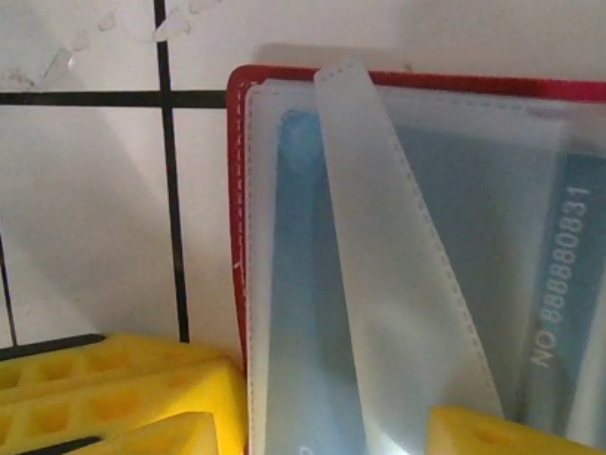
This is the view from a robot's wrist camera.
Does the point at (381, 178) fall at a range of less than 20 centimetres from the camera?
yes
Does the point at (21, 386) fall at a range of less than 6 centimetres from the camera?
no
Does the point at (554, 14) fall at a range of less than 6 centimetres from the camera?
no
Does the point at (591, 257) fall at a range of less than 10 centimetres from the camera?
yes
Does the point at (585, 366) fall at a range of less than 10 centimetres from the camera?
yes
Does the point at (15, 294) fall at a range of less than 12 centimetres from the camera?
no
